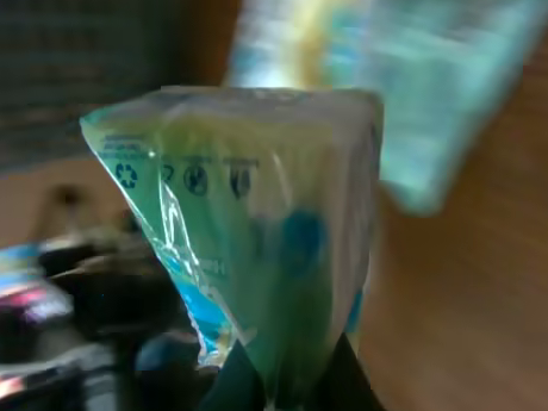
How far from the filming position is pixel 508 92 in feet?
0.656

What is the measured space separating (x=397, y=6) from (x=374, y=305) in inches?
9.02

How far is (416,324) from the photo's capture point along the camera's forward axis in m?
0.292

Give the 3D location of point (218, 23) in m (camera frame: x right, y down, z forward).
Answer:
(-0.062, -0.206, 0.435)

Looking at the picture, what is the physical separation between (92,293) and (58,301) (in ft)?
0.082

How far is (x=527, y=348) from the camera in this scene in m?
0.223

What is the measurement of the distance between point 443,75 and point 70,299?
306 mm

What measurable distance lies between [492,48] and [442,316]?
0.584 ft

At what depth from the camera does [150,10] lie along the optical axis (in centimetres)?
45.6

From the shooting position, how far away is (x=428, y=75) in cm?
21.1

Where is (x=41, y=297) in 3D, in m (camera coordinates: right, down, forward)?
(-0.178, 0.070, 0.302)

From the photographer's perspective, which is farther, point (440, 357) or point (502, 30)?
point (440, 357)

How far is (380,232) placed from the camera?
30.2 cm

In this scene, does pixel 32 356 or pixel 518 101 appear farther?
pixel 32 356

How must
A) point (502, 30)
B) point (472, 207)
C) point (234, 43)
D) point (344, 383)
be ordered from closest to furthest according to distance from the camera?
1. point (344, 383)
2. point (502, 30)
3. point (472, 207)
4. point (234, 43)

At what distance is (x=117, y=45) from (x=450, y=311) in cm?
43.2

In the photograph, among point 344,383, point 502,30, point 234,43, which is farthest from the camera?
point 234,43

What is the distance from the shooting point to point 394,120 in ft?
0.776

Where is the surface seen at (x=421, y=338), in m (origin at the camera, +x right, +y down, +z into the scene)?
(0.113, 0.103, 0.292)

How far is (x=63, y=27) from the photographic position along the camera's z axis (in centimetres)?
40.4

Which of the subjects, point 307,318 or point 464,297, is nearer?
point 307,318

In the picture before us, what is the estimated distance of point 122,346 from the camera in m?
0.314

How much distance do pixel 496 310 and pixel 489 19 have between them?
0.554 ft
